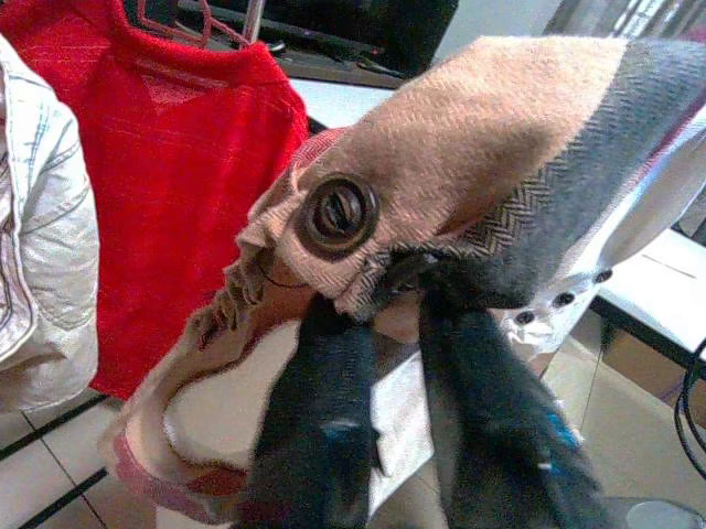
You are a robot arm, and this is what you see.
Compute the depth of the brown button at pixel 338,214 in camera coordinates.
Approximately 8 cm
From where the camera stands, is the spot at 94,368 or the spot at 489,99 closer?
The spot at 489,99
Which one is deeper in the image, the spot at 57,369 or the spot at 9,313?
The spot at 57,369
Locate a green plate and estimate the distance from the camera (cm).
No green plate in this image
